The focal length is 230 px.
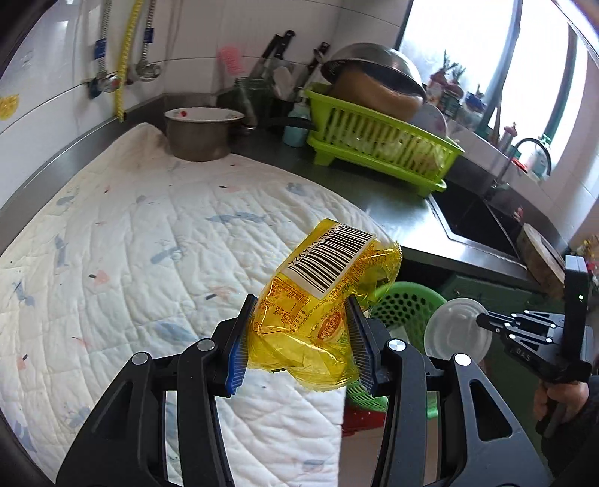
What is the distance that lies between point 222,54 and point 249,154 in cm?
29.9

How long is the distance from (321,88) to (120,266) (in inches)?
25.94

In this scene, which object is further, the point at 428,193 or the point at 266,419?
the point at 428,193

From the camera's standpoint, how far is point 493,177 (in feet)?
2.448

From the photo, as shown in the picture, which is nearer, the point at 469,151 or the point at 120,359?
the point at 120,359

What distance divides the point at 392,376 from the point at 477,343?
0.255m

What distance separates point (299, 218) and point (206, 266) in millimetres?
166

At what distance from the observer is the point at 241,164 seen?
46.5 centimetres

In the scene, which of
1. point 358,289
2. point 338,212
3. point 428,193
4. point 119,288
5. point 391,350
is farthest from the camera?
point 428,193

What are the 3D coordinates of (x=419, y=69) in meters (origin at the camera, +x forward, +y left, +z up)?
(0.613, -0.455, 0.667)

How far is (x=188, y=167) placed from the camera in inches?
16.57

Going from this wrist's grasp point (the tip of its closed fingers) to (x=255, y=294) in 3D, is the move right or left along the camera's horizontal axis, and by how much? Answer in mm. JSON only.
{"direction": "left", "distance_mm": 54}

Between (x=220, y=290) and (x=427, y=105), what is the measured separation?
0.740 metres

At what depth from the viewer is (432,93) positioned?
634 millimetres

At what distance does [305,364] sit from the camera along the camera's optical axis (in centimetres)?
9.1

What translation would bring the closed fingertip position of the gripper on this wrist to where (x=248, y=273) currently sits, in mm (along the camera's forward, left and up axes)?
(152, 66, -4)

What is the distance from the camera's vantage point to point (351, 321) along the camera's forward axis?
0.098 meters

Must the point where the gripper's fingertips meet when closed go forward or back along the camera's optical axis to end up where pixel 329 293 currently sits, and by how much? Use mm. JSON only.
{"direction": "back", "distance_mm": 23}

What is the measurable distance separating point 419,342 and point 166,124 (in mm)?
755

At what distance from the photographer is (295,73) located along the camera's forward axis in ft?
2.028

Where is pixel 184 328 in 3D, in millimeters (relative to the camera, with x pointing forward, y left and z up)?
(213, 126, -93)

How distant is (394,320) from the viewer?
48.7cm

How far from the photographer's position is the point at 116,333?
181 millimetres

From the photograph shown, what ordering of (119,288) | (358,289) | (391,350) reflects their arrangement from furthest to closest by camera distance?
(119,288) > (358,289) > (391,350)

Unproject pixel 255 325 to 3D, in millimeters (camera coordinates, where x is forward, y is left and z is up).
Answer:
(97, 20, -37)

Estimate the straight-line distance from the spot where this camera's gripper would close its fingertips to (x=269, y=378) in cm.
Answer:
12.6

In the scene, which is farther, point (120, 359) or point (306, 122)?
point (306, 122)
